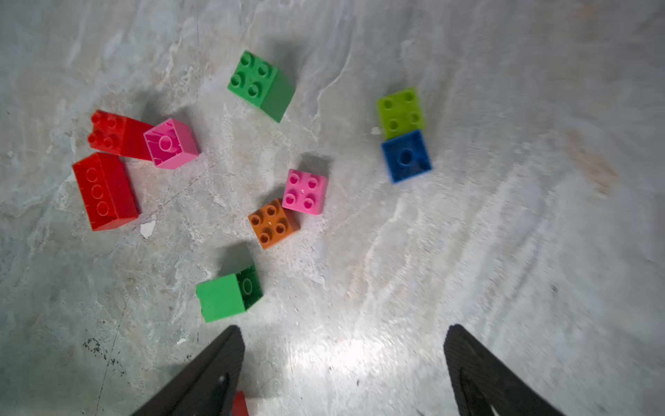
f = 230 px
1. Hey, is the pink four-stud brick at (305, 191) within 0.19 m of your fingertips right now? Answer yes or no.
yes
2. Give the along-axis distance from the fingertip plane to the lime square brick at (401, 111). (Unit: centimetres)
13.7
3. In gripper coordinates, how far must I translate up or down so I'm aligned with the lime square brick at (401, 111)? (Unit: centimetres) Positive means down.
-6.7
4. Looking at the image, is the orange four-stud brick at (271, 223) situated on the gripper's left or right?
left
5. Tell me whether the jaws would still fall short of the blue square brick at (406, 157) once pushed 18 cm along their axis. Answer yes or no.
no
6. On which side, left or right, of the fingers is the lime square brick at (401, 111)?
right
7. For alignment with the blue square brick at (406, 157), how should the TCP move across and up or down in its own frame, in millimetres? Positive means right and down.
[+53, -36]
